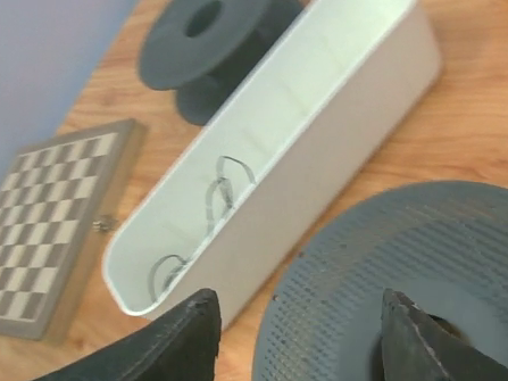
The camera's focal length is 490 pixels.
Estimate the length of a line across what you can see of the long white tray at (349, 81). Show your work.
Real size ≈ 12.5 cm
Opposite edges: (222, 106), (332, 199)
Size in the image = √((332 − 222)² + (199 − 106)²) = 144 px
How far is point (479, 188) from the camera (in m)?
0.25
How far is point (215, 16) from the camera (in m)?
0.56
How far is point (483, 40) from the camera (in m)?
0.41
